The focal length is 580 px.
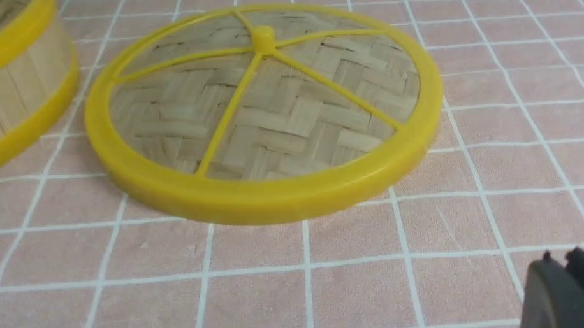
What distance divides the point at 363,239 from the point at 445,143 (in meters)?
0.092

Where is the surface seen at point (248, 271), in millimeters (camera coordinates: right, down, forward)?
(-21, 53, 286)

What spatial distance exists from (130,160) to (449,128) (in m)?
0.191

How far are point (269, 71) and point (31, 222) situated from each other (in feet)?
0.523

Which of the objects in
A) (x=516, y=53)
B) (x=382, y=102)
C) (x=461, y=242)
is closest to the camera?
(x=461, y=242)

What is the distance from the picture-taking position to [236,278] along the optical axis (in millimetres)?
283

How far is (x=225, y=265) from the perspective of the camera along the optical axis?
0.950 feet

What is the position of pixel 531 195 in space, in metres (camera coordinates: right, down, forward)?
(0.130, 0.017, 0.307)

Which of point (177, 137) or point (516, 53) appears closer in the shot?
point (177, 137)

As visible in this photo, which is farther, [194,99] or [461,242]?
[194,99]

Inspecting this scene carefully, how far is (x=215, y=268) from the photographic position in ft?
0.947

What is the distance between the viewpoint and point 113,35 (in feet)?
1.556

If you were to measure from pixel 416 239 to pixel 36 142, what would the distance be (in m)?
0.244

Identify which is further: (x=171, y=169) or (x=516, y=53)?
(x=516, y=53)

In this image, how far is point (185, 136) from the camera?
0.333 metres

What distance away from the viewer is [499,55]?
1.367 feet

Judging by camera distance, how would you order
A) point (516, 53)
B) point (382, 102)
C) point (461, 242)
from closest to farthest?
point (461, 242), point (382, 102), point (516, 53)

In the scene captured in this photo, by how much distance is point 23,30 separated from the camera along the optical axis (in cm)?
35.2

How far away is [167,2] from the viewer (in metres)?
0.515

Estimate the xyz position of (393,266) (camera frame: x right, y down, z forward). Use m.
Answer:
(0.050, 0.050, 0.280)

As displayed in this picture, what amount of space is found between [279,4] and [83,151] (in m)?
0.195

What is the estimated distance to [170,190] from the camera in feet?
1.013

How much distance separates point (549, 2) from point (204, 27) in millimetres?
286
